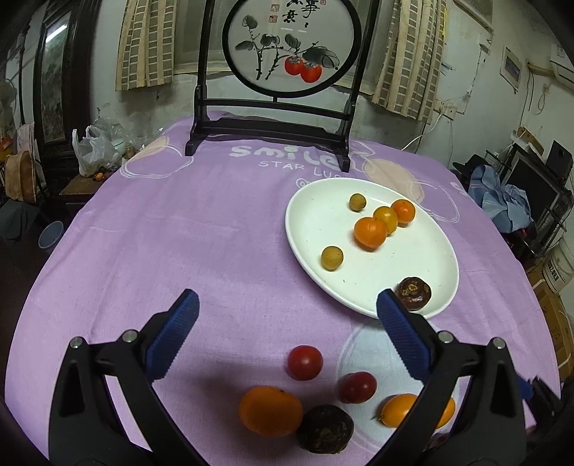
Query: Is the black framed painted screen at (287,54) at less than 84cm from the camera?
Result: yes
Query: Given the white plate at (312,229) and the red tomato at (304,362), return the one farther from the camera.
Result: The white plate lies farther out.
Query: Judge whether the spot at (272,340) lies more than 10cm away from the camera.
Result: yes
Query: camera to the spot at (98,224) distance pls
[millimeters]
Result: Looks like 224mm.
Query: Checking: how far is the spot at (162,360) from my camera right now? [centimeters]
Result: Estimated at 6.2cm.
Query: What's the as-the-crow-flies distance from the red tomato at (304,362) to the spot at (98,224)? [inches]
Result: Somewhere around 12.1in.
